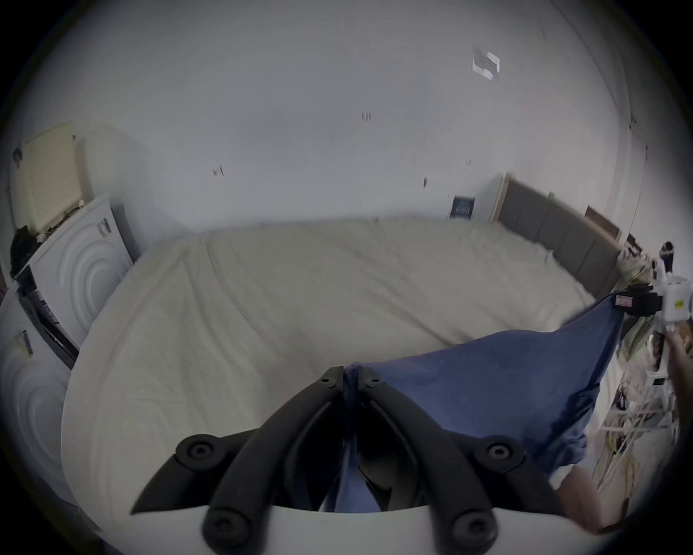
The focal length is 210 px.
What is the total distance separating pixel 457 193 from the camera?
1013 mm

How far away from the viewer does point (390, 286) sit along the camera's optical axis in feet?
1.78

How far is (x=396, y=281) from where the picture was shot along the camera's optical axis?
1.847 ft

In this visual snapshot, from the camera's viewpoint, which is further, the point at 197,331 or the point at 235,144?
the point at 235,144

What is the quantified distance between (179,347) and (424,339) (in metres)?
0.55

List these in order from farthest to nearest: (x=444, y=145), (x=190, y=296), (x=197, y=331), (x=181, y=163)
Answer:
(x=444, y=145) → (x=181, y=163) → (x=190, y=296) → (x=197, y=331)

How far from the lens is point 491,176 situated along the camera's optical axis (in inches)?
38.16

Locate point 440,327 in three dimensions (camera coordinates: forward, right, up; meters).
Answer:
(0.439, 0.217, -0.115)

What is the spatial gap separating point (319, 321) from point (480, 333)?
388mm

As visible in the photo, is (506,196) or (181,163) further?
(506,196)

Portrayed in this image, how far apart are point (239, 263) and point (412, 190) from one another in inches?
34.03

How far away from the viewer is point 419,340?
0.41m

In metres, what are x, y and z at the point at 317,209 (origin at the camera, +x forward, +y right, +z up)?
(0.917, -0.139, 0.322)

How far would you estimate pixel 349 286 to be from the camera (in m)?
0.54

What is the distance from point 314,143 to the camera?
73.3 cm

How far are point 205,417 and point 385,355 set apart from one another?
36.3cm

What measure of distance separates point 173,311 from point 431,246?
878 mm

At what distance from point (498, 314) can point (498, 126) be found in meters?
1.13

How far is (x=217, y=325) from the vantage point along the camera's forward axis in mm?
404

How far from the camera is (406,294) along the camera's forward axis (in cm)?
52.3

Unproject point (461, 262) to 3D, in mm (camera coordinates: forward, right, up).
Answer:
(665, 412, 56)

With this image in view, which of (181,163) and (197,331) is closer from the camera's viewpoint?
(197,331)

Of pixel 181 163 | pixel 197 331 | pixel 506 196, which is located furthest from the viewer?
pixel 506 196
